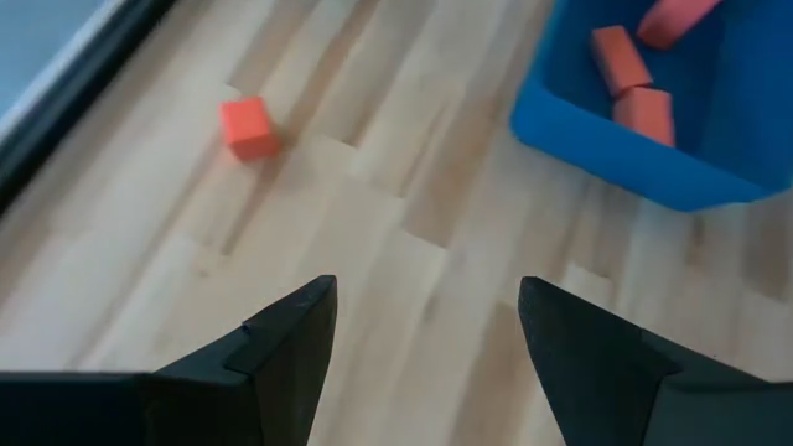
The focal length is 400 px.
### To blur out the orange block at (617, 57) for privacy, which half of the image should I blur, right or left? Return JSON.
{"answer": "right"}

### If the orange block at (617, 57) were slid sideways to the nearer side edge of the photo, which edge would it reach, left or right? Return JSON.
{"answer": "right"}

